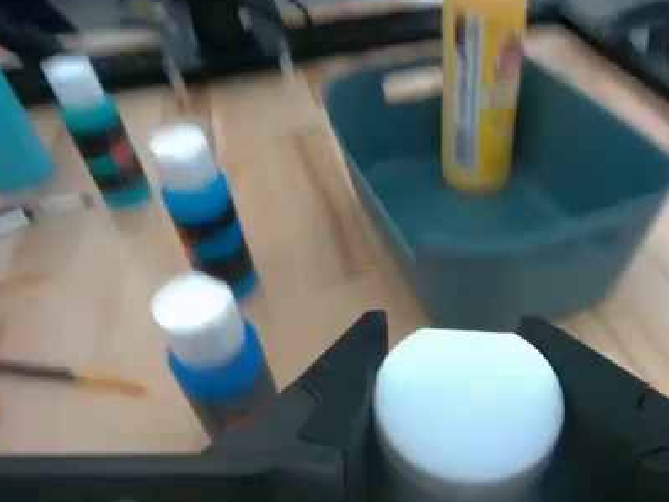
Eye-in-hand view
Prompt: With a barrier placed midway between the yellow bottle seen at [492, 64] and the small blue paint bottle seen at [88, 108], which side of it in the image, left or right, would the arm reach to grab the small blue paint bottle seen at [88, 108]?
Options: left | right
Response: left

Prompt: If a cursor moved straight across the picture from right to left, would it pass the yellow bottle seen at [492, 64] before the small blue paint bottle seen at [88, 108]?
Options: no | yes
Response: yes

